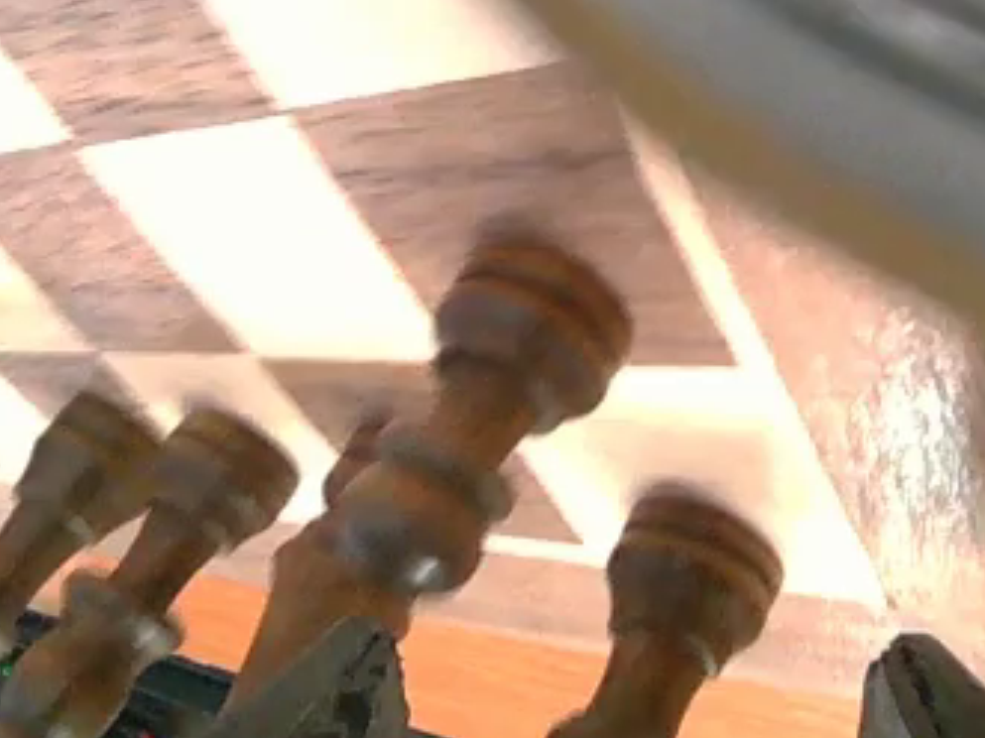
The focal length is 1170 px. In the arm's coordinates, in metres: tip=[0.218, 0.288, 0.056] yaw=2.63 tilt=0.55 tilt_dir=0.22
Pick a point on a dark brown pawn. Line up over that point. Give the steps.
Dark brown pawn: pixel (694, 578)
Where the gripper would land: (736, 485)
Gap right in the picture ≈ -0.001 m
Gap up in the picture ≈ -0.005 m
Picture right, in the arm's axes = (cos(yaw), sin(yaw)) = (cos(2.63), sin(2.63)) = (-0.872, 0.490)
Picture up, in the arm's axes = (-sin(yaw), cos(yaw)) = (-0.490, -0.872)
Move = gap right * picture right + gap up * picture up = -0.001 * (-0.872, 0.490) + (-0.005) * (-0.490, -0.872) = (0.003, 0.004) m
New position = tip + move = (0.218, 0.288) + (0.003, 0.004) = (0.221, 0.292) m
Length of the move = sqrt(0.003^2 + 0.004^2) = 0.005 m
Lined up before the move (within 0.02 m)? 0.005 < 0.02, so yes
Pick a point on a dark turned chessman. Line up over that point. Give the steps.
Dark turned chessman: pixel (84, 477)
Where the gripper would land: (736, 485)
Gap right in the picture ≈ -0.085 m
Gap up in the picture ≈ -0.036 m
Picture right, in the arm's axes = (cos(yaw), sin(yaw)) = (cos(2.63), sin(2.63)) = (-0.872, 0.490)
Picture up, in the arm's axes = (-sin(yaw), cos(yaw)) = (-0.490, -0.872)
Move = gap right * picture right + gap up * picture up = -0.085 * (-0.872, 0.490) + (-0.036) * (-0.490, -0.872) = (0.092, -0.010) m
New position = tip + move = (0.218, 0.288) + (0.092, -0.010) = (0.310, 0.278) m
Length of the move = sqrt(0.092^2 + (-0.010)^2) = 0.093 m
Lined up before the move (within 0.02 m)? 0.093 >= 0.02, so no
